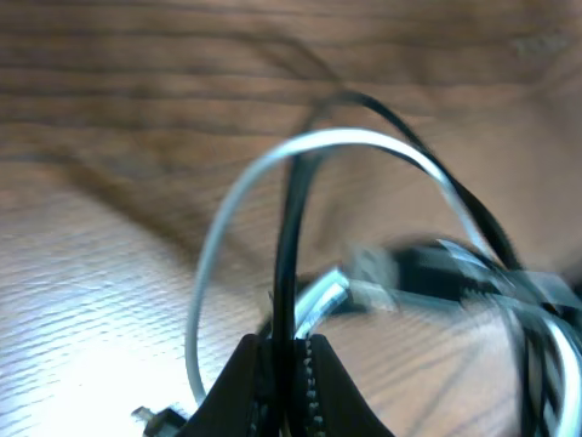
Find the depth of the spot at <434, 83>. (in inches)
10.5
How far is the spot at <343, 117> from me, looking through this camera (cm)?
23.0
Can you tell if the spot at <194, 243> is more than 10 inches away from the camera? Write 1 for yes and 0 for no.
0
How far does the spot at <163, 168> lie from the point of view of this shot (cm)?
18.1
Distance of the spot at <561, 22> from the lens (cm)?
34.0
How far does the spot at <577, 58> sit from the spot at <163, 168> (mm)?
386
